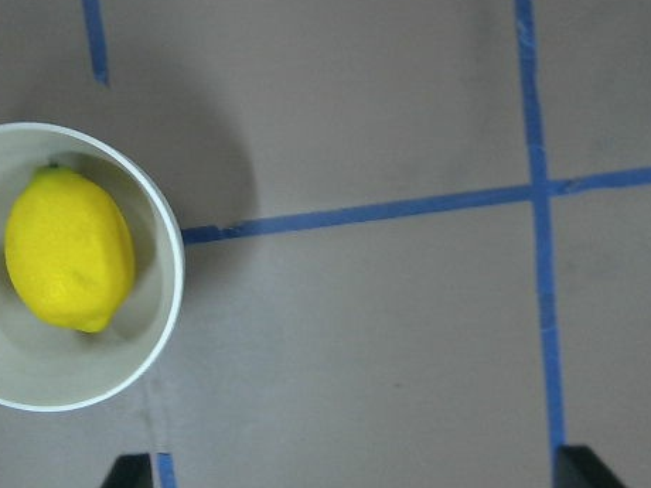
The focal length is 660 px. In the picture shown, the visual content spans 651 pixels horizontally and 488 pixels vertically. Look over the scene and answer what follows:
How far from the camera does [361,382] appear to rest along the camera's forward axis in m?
0.41

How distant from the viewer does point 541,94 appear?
0.38 meters

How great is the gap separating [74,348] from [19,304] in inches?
1.67

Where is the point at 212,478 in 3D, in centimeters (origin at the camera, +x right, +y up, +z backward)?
(-7.2, -15.0, -42.1)

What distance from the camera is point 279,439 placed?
417 millimetres

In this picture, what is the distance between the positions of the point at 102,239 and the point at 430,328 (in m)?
0.20

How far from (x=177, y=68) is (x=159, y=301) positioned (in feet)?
0.46

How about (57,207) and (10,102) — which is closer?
(57,207)

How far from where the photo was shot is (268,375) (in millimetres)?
409

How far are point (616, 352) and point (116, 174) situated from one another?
1.039ft

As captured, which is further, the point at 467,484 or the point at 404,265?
the point at 467,484

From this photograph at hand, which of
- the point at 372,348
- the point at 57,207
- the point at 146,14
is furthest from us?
the point at 372,348

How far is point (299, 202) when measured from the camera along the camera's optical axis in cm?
38.9

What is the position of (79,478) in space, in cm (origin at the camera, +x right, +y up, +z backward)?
(-15.9, -15.2, -42.3)

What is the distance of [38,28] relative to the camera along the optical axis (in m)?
0.37

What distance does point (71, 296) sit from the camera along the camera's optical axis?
34.3cm

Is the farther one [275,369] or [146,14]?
[275,369]

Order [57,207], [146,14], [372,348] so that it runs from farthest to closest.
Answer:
[372,348]
[146,14]
[57,207]

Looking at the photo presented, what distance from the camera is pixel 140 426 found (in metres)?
0.42

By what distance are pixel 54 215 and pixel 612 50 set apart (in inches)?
12.52

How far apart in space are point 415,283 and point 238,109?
14.7cm

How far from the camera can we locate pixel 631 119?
0.38 meters

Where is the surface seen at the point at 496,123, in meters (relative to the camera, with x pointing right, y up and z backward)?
(0.098, 0.069, -0.380)
